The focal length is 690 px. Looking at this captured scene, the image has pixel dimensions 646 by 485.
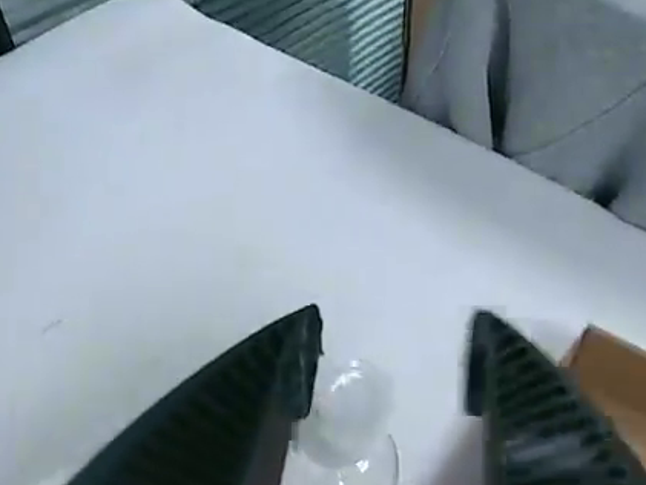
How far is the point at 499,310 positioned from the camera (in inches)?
18.43

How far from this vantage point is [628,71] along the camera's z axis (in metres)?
0.44

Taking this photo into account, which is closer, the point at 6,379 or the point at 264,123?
the point at 6,379

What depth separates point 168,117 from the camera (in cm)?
61.3

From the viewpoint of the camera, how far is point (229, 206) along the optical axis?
1.784 feet

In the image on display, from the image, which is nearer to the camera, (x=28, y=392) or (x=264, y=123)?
(x=28, y=392)

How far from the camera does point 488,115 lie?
0.56m

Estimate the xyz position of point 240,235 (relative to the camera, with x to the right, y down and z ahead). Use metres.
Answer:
(-0.062, -0.005, 0.524)

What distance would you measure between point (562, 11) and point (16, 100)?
468 millimetres

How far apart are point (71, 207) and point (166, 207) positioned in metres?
0.07

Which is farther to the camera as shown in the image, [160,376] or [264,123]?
[264,123]

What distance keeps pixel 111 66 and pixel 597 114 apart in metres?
0.44

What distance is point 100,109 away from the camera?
62.1 centimetres

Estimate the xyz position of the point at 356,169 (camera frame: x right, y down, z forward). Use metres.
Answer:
(0.028, -0.060, 0.563)

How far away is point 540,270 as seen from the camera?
19.17 inches

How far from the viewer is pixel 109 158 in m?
0.58

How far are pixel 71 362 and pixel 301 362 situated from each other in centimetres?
38.0

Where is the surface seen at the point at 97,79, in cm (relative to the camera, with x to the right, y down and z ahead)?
(-20.7, -15.1, 65.1)

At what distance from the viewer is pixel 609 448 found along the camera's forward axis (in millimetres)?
92

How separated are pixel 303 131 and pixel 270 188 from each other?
7.2cm

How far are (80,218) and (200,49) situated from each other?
0.752ft
